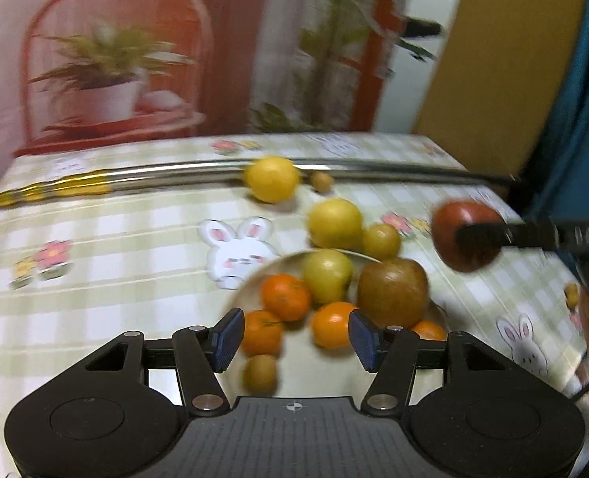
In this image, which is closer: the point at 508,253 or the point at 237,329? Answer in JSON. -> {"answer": "point at 237,329"}
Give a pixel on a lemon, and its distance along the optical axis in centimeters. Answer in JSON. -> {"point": [335, 223], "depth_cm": 27.4}
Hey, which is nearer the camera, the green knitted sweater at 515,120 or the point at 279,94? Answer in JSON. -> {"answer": null}
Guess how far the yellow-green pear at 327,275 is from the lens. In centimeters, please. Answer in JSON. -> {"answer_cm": 22.4}
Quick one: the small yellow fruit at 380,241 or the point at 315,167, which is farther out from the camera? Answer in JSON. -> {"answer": "point at 315,167"}
